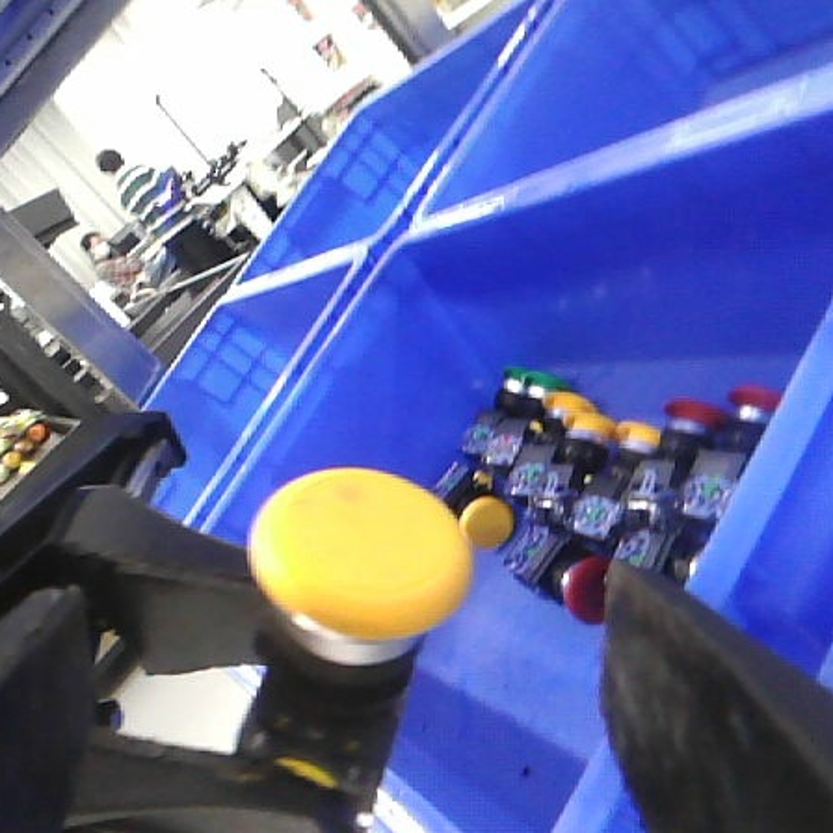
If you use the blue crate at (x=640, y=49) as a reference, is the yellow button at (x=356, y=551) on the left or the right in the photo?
left
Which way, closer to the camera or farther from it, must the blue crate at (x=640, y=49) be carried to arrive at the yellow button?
closer
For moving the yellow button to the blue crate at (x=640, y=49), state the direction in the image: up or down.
up
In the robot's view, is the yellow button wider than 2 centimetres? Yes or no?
Yes
